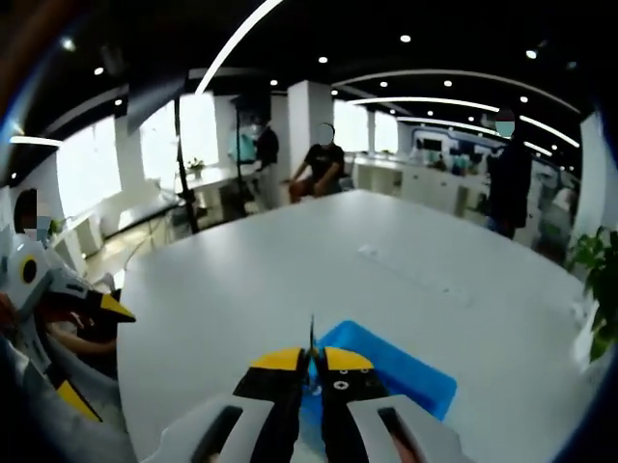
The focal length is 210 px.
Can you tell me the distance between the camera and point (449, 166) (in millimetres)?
3755

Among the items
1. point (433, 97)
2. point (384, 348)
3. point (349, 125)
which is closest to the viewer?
point (384, 348)

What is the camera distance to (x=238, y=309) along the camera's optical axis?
33.6cm

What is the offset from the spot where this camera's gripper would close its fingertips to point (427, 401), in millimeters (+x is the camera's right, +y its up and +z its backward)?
(139, -131, -42)

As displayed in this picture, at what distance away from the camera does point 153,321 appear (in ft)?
0.938

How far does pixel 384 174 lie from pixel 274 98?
2.751 m

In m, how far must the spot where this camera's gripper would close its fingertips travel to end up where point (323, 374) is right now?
0.053

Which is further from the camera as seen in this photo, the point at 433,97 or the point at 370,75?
the point at 433,97

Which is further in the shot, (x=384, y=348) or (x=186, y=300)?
(x=186, y=300)

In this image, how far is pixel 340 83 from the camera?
2.972m

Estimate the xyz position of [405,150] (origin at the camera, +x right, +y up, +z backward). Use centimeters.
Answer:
(269.4, 276.7, -500.0)

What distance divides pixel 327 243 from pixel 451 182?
2162 mm

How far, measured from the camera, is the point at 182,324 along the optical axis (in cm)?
29.3

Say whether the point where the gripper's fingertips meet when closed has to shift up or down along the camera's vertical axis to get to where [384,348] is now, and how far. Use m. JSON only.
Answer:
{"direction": "down", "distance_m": 0.061}

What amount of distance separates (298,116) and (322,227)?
3527mm

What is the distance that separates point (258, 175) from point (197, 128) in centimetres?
224.8

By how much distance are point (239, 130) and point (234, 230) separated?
1.410 metres

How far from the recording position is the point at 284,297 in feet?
1.201

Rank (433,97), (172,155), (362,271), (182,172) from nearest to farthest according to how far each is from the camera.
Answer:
(362,271) → (172,155) → (182,172) → (433,97)

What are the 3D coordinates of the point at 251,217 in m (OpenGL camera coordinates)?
(-0.229, 0.111, -0.749)

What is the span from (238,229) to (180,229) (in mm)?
1603

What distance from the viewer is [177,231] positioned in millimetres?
1766

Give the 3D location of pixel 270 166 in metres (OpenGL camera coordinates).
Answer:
(-0.462, 0.909, -2.156)

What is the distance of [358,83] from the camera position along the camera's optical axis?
316.1 centimetres

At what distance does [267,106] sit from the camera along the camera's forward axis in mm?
1459

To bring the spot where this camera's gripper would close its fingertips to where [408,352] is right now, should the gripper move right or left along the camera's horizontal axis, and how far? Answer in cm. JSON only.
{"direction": "right", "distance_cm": 13.8}

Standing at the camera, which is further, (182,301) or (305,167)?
(305,167)
